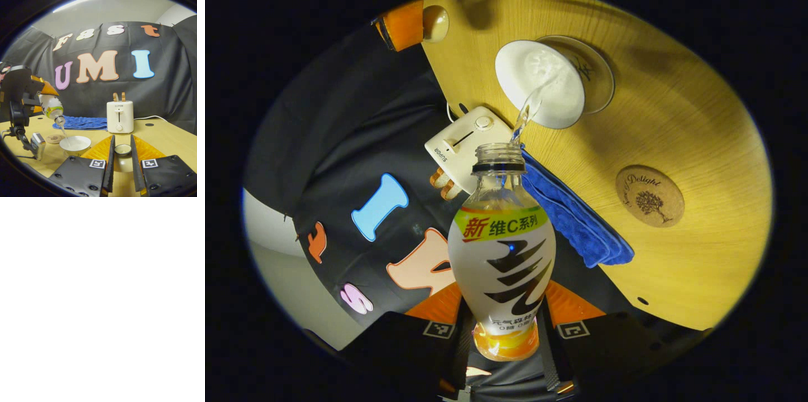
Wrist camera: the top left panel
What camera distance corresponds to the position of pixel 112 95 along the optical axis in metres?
0.75

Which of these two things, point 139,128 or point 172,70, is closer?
point 139,128

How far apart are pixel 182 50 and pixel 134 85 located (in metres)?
0.73

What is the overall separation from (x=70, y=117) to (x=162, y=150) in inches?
24.18

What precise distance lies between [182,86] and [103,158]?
86.2 cm

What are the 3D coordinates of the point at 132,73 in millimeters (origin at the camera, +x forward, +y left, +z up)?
(684, -285, 250)

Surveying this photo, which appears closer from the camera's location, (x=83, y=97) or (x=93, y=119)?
(x=93, y=119)

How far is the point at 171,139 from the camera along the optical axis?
23.2cm

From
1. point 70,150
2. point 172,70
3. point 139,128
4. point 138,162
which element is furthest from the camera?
point 172,70

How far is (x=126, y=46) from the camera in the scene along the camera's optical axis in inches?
27.12

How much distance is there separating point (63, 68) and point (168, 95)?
1.14 m

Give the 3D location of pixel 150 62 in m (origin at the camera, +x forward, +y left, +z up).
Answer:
(0.617, -0.440, 0.377)

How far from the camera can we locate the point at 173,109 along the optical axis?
54.6 cm

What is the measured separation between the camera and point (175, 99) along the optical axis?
0.53 metres

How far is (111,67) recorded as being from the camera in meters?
0.74

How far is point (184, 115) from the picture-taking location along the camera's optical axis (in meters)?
0.49

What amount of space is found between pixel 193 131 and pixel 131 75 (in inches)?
35.20

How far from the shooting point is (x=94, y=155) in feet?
0.27

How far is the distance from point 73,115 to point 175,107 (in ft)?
3.30

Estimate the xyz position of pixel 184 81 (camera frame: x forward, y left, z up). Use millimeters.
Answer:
(486, -741, 184)

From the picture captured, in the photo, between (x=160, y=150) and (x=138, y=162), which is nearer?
(x=138, y=162)

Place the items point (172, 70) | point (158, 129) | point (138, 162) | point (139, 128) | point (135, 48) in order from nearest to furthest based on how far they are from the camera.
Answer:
point (138, 162)
point (158, 129)
point (139, 128)
point (172, 70)
point (135, 48)

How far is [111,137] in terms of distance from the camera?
0.440 feet
